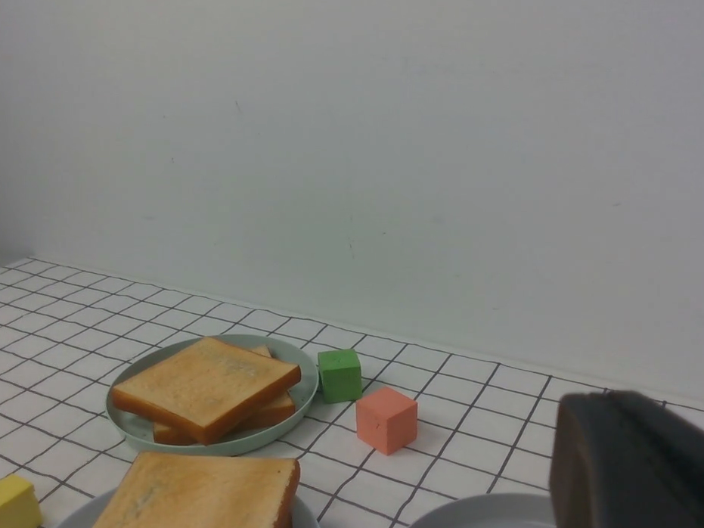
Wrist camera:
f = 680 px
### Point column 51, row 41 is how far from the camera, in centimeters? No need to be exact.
82

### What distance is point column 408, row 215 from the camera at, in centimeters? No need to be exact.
67

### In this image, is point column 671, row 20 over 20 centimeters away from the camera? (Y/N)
Y.

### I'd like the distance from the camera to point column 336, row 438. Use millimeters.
566

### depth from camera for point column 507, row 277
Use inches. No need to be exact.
25

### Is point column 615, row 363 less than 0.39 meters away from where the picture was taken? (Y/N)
N.

